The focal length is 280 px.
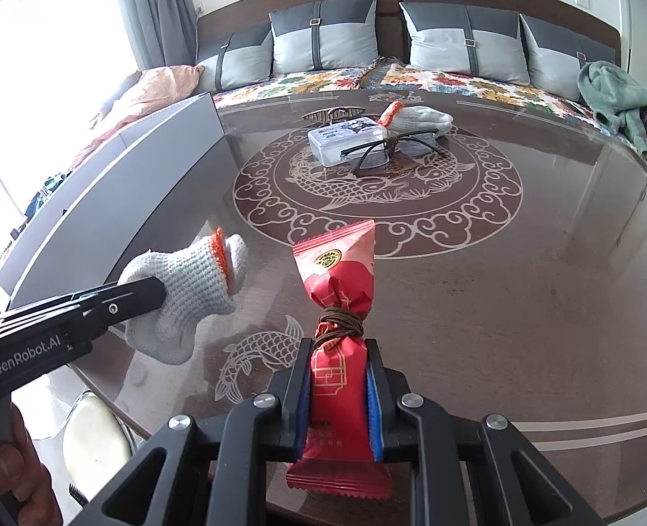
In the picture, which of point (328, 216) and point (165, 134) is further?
point (165, 134)

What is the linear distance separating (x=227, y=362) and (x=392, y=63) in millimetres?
1408

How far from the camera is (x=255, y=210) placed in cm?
29.9

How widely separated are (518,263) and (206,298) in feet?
0.775

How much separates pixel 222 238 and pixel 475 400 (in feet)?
0.600

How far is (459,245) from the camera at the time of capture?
0.217 metres

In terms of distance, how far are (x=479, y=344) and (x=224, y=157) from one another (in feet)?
1.444

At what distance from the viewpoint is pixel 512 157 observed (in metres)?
0.300

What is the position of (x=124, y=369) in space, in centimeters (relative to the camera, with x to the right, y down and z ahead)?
(-18.3, 9.3, 19.3)

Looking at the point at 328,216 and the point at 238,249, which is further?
the point at 328,216

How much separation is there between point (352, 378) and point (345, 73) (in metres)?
1.271

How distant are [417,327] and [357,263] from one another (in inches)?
3.43

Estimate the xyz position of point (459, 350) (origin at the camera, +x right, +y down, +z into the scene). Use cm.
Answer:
(8.9, 5.7, 16.1)

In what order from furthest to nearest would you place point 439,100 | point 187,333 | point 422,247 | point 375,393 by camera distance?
1. point 439,100
2. point 422,247
3. point 187,333
4. point 375,393

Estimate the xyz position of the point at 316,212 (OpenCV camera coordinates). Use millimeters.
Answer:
(-7, -51, 277)

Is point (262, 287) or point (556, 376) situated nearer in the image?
point (556, 376)

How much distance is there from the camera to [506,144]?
1.062 feet

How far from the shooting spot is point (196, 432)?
2.58 inches

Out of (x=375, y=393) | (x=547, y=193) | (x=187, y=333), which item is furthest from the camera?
(x=547, y=193)

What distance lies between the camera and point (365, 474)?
77 millimetres

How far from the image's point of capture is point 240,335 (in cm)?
19.9

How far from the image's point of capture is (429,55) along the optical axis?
91.4 cm

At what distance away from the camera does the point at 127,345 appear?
0.210 metres
